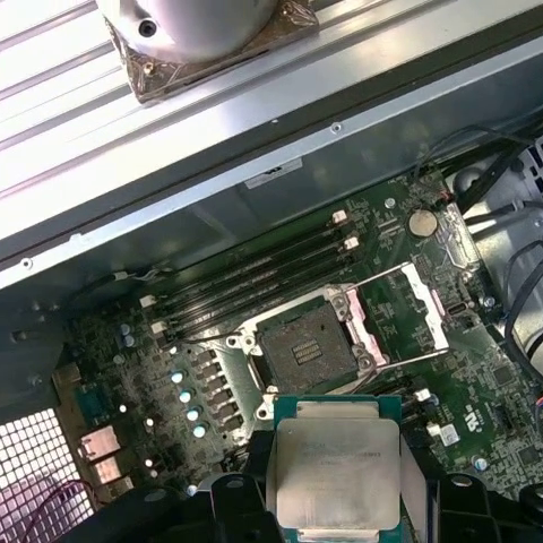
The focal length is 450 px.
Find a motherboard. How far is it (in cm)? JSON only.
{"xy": [367, 296], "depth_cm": 32.5}
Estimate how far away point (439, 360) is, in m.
0.320
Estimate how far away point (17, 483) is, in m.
0.235
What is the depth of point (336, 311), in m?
0.321
